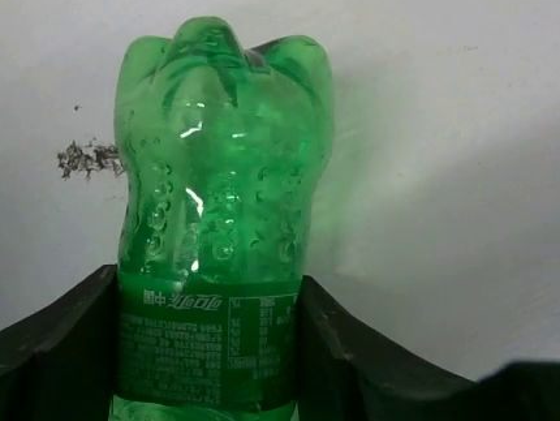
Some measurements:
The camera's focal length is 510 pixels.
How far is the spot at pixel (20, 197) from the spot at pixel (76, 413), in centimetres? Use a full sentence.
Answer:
The Euclidean distance from the spot at pixel (20, 197) to the spot at pixel (76, 413) measures 12.1 cm.
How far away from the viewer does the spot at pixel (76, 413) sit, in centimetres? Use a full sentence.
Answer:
The spot at pixel (76, 413) appears at a camera distance of 9.8 cm.
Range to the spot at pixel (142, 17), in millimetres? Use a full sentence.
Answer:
The camera sees the spot at pixel (142, 17) at a depth of 191 mm.
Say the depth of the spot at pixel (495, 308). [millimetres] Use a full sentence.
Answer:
From where the picture was taken, the spot at pixel (495, 308) is about 159 mm away.
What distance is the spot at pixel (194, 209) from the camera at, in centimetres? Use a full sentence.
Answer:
The spot at pixel (194, 209) lies at roughly 11.6 cm from the camera.
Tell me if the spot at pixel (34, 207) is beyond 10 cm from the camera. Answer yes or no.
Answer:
yes
